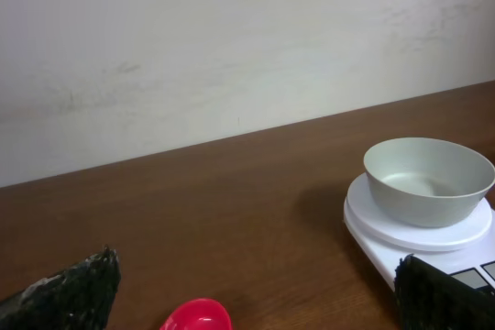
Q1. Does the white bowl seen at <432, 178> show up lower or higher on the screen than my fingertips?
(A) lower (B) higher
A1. B

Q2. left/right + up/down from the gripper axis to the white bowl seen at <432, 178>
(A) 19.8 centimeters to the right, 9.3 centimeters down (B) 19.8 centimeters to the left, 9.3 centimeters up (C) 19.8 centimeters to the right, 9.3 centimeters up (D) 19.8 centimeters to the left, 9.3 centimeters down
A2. A

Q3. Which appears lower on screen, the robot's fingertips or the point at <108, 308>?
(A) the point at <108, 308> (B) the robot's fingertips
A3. A

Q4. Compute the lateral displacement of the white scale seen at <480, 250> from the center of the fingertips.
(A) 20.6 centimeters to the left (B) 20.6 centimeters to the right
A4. B

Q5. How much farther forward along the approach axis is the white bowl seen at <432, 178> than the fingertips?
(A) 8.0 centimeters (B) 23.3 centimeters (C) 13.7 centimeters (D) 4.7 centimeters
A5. B

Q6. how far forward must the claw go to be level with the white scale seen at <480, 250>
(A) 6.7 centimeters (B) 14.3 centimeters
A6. B

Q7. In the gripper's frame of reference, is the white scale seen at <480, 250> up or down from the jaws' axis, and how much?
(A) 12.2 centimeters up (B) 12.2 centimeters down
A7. B

